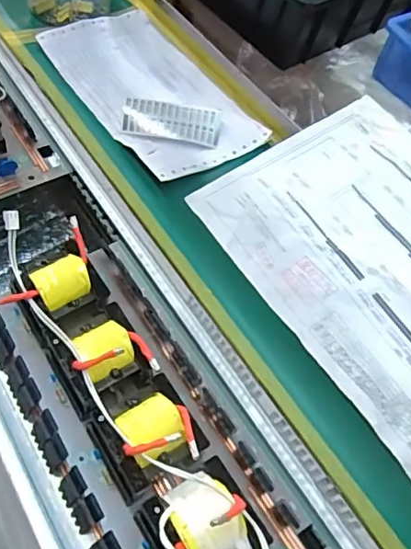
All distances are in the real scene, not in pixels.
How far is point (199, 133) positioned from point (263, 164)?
0.069 metres

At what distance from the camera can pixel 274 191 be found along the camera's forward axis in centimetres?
47.8

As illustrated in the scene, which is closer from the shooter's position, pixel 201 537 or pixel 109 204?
pixel 201 537

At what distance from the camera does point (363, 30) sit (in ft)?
2.033

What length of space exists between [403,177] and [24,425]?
1.198ft

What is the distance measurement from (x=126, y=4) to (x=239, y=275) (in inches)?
15.39

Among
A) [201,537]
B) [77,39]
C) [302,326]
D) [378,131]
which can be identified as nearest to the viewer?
[201,537]

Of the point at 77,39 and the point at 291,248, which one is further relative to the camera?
the point at 77,39

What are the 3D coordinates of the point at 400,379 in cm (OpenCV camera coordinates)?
(13.8, 7.4, 42.6)

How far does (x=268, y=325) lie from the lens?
43.1 centimetres

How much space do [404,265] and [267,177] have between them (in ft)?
0.431

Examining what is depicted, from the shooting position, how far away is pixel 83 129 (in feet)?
1.628

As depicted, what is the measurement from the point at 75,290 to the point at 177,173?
0.163m

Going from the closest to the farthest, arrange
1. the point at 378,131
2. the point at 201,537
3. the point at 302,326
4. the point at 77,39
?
the point at 201,537 → the point at 302,326 → the point at 378,131 → the point at 77,39

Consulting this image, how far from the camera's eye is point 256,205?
0.472 meters

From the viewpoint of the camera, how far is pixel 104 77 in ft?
1.741

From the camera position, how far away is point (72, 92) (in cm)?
51.9

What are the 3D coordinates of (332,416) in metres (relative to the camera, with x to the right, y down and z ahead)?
(0.086, 0.097, 0.405)

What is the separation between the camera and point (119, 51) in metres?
0.564

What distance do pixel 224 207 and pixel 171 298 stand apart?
0.100m

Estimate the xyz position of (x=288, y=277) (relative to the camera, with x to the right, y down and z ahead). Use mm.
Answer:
(64, 0, 450)

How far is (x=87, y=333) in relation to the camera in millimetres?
361

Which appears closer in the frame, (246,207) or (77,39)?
(246,207)
